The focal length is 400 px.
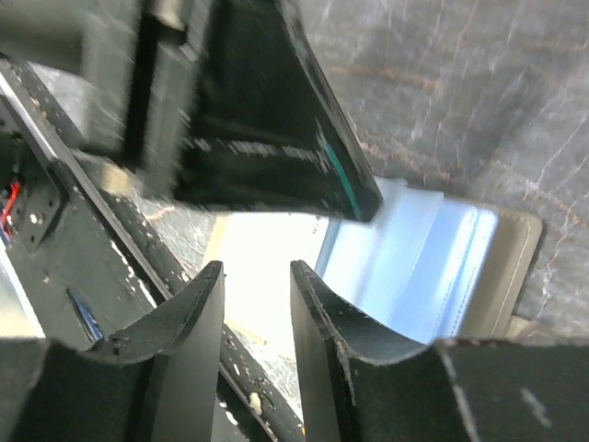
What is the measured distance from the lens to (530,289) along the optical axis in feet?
0.553

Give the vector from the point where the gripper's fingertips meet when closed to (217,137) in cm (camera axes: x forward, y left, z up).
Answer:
(-3.0, 0.9, 4.3)

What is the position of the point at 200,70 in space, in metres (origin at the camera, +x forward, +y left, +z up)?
(0.102, 0.025, 0.039)

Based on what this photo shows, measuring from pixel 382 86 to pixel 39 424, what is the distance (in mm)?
207

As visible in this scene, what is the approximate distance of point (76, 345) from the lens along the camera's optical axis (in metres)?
0.300

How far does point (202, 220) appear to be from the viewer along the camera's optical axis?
0.256 m

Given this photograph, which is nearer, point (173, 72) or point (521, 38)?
point (173, 72)

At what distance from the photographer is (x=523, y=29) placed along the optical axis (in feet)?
0.589

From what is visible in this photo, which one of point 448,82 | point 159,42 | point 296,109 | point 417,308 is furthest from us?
point 448,82

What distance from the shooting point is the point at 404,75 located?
202mm

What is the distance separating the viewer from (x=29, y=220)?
34.4 centimetres

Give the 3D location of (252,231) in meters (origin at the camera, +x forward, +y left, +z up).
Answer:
(0.233, 0.025, -0.006)

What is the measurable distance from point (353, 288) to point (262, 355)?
0.236ft

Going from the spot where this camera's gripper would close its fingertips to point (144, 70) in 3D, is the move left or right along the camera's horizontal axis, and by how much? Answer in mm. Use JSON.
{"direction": "left", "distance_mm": 24}

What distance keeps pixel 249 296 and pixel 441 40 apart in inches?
6.55

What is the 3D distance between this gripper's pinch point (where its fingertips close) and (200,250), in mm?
116

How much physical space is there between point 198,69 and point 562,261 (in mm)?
155

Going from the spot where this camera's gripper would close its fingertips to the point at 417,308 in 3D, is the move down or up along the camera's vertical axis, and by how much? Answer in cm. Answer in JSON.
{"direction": "down", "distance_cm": 1.9}

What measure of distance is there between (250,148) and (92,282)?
0.240 m

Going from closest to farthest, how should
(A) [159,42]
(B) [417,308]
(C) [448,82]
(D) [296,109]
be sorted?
1. (A) [159,42]
2. (D) [296,109]
3. (B) [417,308]
4. (C) [448,82]

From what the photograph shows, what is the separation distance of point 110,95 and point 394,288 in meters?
0.137

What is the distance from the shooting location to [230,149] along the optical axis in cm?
12.2

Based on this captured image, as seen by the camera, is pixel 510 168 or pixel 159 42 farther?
pixel 510 168

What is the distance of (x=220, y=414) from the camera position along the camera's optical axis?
9.18 inches

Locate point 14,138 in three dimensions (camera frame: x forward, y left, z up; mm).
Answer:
(360, 271, 80)

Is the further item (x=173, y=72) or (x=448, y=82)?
(x=448, y=82)

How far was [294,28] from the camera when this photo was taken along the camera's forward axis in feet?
0.344
